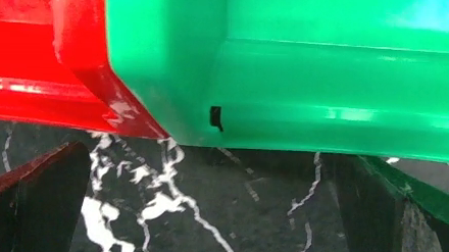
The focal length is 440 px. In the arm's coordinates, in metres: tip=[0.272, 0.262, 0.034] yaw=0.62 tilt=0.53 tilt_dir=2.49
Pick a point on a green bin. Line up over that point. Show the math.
Green bin: pixel (369, 3)
Where the gripper would land: (218, 129)
Gap right in the image ≈ 0.050 m
Gap up in the image ≈ 0.048 m
Image right, in the arm's axes = (cos(yaw), sin(yaw)) = (cos(0.62), sin(0.62)) = (0.814, 0.581)
Image up, in the arm's axes = (-sin(yaw), cos(yaw)) = (-0.581, 0.814)
Move = gap right × image right + gap up × image up = 0.050 × (0.814, 0.581) + 0.048 × (-0.581, 0.814) = (0.013, 0.068) m
Target = tip + move = (0.272, 0.262) + (0.013, 0.068) = (0.285, 0.330) m
Length of the move = √(0.013² + 0.068²) = 0.069 m
Lined up already (within 0.02 m)? 0.069 ≥ 0.02, so no
